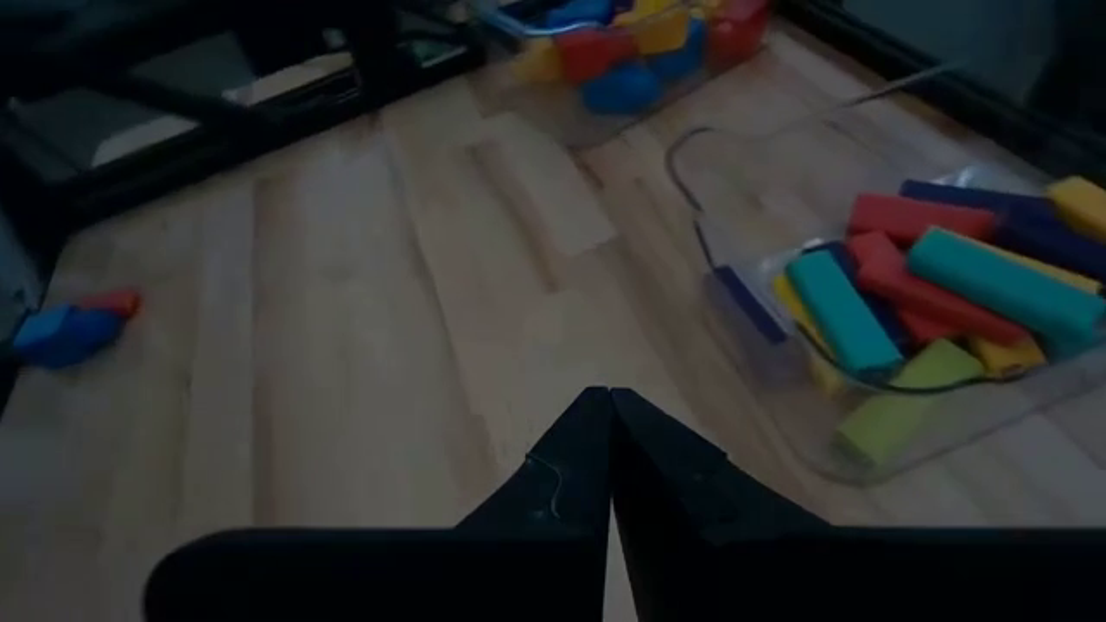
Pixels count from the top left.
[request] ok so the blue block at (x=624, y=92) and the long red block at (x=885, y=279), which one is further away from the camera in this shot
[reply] The blue block
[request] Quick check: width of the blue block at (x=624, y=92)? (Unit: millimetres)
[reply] 41mm
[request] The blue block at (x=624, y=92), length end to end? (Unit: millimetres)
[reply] 60mm
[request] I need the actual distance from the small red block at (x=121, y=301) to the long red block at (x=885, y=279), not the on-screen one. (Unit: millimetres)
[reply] 551mm
